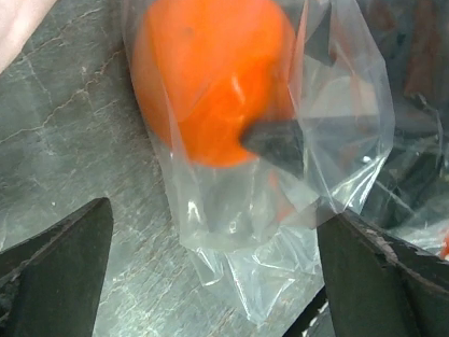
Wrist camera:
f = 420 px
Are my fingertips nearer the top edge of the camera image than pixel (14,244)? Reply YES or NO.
YES

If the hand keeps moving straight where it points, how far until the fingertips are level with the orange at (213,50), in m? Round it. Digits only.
0.05

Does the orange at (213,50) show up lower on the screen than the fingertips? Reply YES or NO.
NO

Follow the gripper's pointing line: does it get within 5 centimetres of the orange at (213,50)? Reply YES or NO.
YES

